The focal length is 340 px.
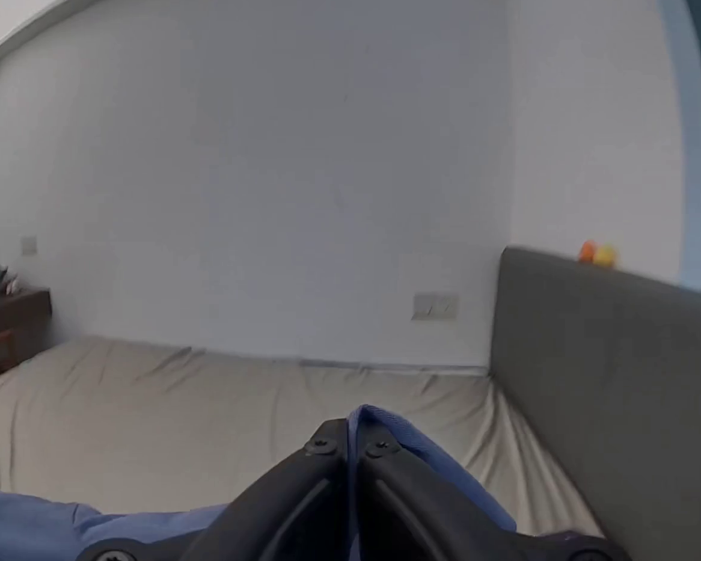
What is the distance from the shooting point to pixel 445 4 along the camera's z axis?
3.621 ft

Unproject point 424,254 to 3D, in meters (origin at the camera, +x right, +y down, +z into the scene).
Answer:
(0.279, -0.098, 1.269)

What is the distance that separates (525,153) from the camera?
1.08 meters

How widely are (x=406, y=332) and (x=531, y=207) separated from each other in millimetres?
662

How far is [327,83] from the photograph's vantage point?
1.20 metres

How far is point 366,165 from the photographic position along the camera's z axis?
123.6cm

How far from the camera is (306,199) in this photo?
127.0 cm

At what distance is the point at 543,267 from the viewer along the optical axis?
33.57 inches

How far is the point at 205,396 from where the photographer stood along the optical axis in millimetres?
1082

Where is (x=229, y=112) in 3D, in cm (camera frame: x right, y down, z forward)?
(-49.7, -68.8, 123.4)

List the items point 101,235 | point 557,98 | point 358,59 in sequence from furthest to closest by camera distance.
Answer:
point 101,235
point 358,59
point 557,98

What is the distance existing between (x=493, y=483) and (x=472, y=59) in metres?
1.47

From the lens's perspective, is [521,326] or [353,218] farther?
[353,218]

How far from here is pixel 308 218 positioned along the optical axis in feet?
4.20

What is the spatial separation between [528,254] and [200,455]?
1123 mm

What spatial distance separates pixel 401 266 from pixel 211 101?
1.04 meters

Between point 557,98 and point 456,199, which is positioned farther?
point 456,199

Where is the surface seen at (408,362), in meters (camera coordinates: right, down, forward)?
(0.233, 0.332, 1.335)

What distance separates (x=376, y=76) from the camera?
3.869 feet

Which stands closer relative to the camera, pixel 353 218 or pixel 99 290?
pixel 353 218

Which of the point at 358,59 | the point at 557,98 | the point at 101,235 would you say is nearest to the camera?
the point at 557,98

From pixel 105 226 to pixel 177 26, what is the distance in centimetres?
101.3

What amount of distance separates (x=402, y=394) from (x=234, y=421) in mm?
599
